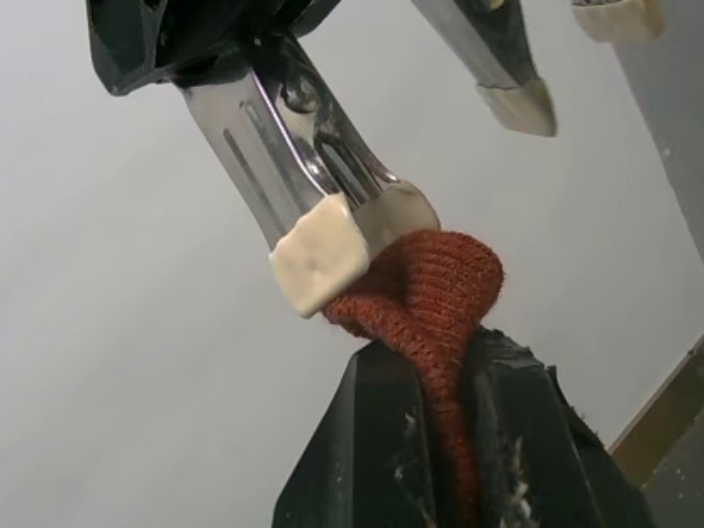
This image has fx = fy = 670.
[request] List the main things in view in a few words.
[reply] Metal clips with cream tips, reddish knit fabric, black gripper jaws, pale wall
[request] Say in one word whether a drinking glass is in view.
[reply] No
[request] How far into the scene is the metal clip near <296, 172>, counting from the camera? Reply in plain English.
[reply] Approximately 10.0 cm.
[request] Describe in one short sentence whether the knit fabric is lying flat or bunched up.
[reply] The knit fabric is bunched up.
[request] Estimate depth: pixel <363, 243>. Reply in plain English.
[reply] About 9.3 cm from the camera.
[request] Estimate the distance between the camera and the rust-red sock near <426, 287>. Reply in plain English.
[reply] Estimated at 8.7 cm.
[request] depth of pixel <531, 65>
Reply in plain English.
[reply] Roughly 16.8 cm from the viewpoint.
